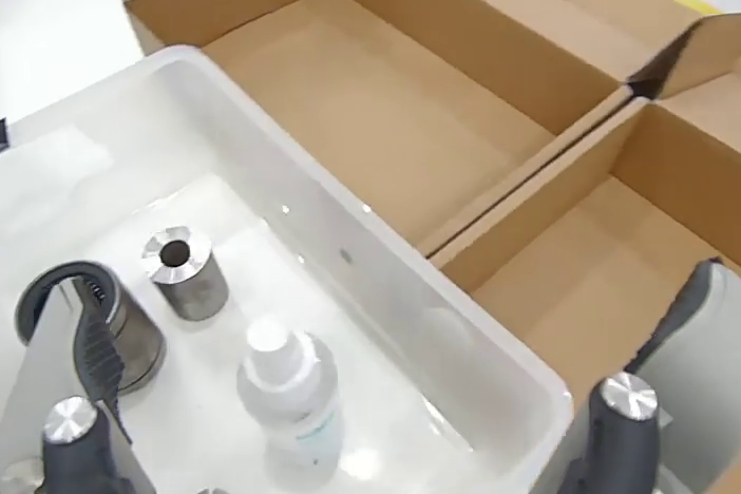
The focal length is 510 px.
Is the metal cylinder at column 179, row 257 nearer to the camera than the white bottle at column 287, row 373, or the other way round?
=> the white bottle
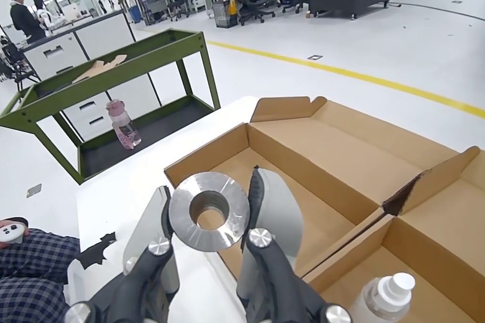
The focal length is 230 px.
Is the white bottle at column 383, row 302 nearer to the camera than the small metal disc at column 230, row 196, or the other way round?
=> the small metal disc
